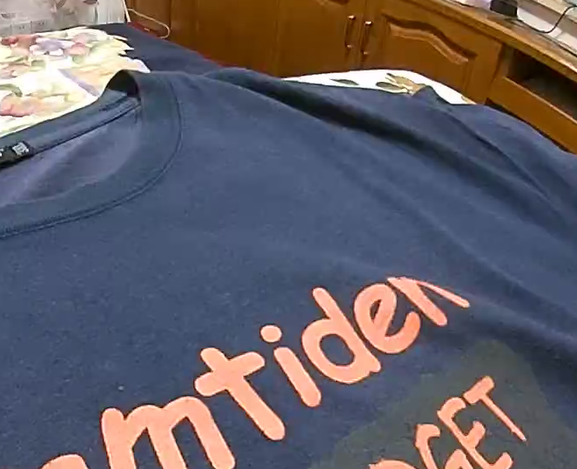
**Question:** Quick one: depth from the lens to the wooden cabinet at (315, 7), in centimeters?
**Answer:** It's 146.9 centimeters away.

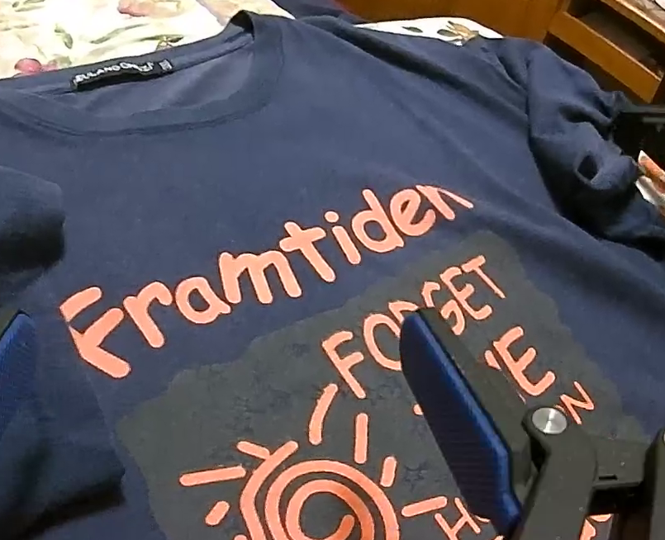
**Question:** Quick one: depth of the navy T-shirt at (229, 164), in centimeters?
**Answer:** It's 22.8 centimeters away.

